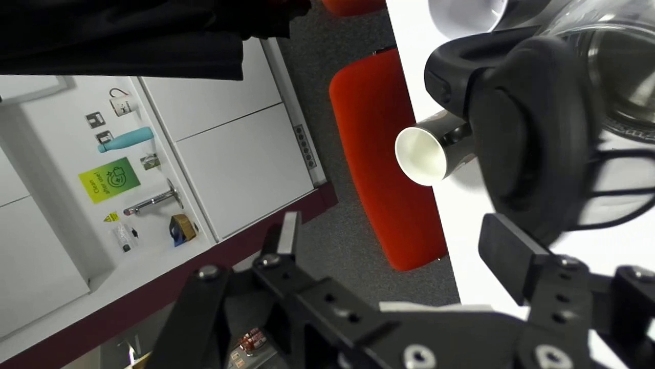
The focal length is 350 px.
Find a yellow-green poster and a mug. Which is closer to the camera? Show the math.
Yellow-green poster: pixel (108, 180), depth ≈ 212.5 cm
Mug: pixel (124, 103), depth ≈ 192.2 cm
Comparison: 192.2 < 212.5
Answer: mug
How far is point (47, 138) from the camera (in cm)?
195.3
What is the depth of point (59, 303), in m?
2.029
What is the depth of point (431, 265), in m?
1.855
